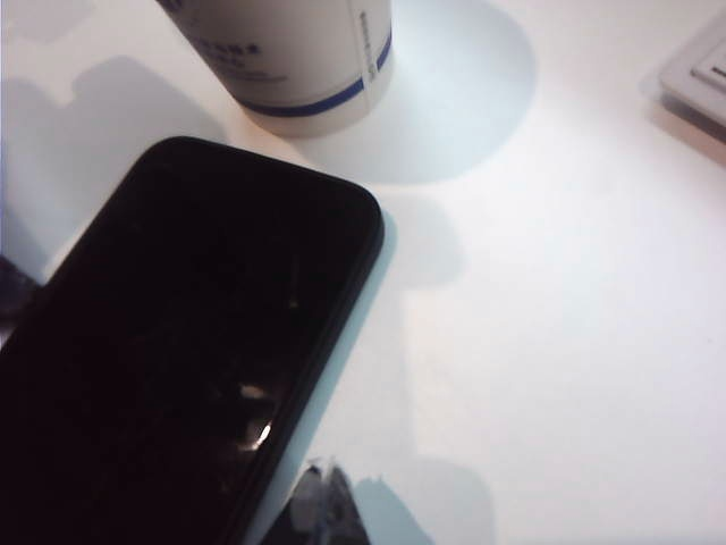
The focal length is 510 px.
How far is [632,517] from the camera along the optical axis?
0.341ft

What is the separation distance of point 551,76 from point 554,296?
69 mm

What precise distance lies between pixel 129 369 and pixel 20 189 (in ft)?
0.301

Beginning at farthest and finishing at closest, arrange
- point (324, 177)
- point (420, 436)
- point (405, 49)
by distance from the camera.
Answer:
1. point (405, 49)
2. point (324, 177)
3. point (420, 436)

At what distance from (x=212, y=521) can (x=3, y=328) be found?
0.086 m

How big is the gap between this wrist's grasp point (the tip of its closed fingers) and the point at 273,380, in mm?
30

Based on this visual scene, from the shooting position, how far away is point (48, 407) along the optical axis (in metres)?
0.128

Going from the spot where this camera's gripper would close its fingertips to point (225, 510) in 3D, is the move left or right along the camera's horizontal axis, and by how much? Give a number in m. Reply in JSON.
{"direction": "left", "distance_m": 0.022}

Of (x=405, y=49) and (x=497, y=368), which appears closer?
(x=497, y=368)

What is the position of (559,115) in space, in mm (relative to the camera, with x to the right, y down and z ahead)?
(54, -44, 146)

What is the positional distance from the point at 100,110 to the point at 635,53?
6.91 inches

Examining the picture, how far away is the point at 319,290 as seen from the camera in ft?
0.419

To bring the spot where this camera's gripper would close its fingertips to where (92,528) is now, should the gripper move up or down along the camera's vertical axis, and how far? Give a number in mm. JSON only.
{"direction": "down", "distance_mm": 20}

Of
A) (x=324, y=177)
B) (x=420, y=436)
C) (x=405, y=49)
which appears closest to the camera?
(x=420, y=436)

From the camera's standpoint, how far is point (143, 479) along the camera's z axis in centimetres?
11.6

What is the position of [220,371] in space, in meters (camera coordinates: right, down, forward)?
(-0.036, 0.024, 0.123)

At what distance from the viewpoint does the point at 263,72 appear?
5.29 inches

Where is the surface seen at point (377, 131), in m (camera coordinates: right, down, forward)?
(0.002, -0.042, 0.157)

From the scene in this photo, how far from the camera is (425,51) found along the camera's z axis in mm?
166

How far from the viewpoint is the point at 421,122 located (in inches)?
6.09

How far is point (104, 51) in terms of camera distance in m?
0.196

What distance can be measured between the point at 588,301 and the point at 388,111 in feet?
0.266

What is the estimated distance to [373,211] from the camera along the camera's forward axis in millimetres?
134

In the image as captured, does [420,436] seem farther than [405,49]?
No

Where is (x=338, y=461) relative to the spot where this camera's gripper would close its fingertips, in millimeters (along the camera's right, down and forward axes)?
(2, 7, 23)

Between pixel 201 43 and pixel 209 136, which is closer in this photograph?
pixel 201 43

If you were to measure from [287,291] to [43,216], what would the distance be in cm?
9.7
